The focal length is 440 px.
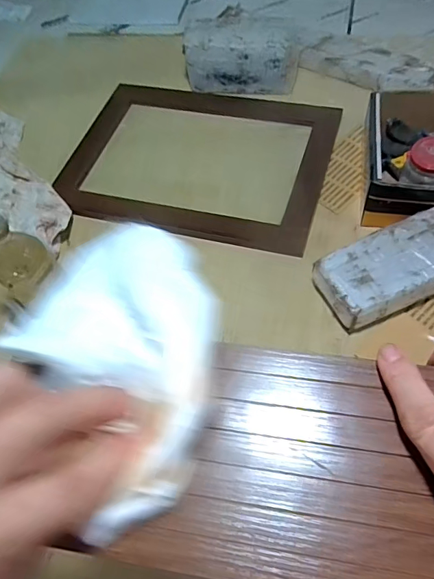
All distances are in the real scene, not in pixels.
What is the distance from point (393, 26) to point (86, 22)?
2.507 ft

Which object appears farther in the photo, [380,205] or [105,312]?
[380,205]

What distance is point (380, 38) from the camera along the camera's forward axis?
993 millimetres

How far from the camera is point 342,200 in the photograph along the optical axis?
744mm

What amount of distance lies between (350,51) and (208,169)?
0.404 meters

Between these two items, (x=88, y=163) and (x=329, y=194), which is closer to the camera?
(x=329, y=194)

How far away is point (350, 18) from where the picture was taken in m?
1.062

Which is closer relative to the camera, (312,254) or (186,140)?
(312,254)

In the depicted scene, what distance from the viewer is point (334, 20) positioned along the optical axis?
1.058 m

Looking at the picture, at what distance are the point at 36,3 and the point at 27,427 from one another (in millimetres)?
1427

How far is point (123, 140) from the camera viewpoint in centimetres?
87.9

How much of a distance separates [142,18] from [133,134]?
512 millimetres

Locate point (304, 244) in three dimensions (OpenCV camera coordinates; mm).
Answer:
(140, -71, 700)

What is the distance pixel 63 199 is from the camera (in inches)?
31.19

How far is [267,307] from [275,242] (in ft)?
0.384

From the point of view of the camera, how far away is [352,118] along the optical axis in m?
0.865

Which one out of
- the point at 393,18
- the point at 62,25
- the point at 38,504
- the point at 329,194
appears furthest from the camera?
the point at 62,25

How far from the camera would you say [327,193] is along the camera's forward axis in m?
0.754

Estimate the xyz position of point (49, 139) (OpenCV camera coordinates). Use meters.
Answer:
(-0.337, -0.302, 0.920)

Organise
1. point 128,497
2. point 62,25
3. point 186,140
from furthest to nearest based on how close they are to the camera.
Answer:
1. point 62,25
2. point 186,140
3. point 128,497

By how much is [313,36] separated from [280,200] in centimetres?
43.6

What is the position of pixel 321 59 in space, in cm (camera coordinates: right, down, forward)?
(21.4, -46.9, 91.2)

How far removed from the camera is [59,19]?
1190 mm
